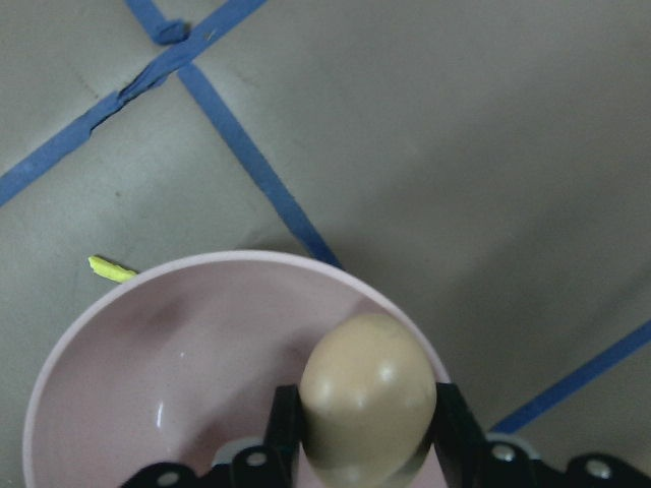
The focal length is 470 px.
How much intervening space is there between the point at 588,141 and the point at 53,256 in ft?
0.871

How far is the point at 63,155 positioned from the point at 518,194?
0.219m

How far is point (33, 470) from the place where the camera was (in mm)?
173

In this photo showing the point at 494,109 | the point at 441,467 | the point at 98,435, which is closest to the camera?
the point at 441,467

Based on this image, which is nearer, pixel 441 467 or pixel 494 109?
pixel 441 467

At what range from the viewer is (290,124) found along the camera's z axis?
0.731 feet

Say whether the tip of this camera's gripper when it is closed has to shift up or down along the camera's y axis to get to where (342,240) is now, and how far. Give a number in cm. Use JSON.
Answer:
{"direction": "up", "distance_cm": 6.0}

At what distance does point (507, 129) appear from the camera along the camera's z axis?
8.92 inches

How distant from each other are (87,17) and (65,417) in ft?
0.574

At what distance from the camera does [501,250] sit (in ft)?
0.769

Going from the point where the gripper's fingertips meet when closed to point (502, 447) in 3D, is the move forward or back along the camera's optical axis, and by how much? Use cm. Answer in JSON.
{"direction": "back", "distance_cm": 4.8}

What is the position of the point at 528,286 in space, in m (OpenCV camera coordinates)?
(0.100, 0.022, 0.237)

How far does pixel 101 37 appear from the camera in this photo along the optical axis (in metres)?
0.215

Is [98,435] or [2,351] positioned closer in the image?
[98,435]

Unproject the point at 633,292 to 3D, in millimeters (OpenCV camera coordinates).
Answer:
(155, 25, 240)

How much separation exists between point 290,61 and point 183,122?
0.058 metres

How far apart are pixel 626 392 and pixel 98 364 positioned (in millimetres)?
262

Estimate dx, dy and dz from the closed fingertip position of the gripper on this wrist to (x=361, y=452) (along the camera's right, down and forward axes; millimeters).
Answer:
(-2, 5, -18)

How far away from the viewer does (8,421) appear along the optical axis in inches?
9.35

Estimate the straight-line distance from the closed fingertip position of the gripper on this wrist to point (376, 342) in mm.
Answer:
27

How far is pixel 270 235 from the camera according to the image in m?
0.229

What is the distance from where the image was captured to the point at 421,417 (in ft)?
0.481

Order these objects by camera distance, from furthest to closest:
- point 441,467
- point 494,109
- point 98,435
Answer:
1. point 494,109
2. point 98,435
3. point 441,467

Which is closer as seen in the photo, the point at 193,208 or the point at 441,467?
the point at 441,467

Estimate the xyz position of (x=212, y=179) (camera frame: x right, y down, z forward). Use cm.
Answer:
(-5.6, -3.0, 22.4)

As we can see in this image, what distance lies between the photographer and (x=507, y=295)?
238 millimetres

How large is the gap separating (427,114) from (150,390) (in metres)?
0.185
